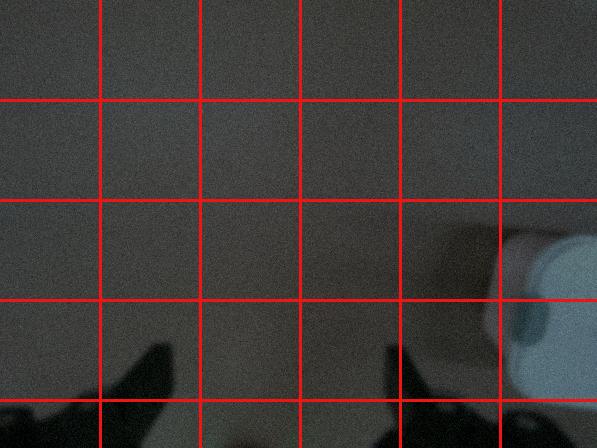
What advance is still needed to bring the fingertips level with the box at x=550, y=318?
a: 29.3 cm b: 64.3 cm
a
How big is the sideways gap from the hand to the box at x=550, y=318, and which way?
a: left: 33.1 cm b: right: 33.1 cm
b
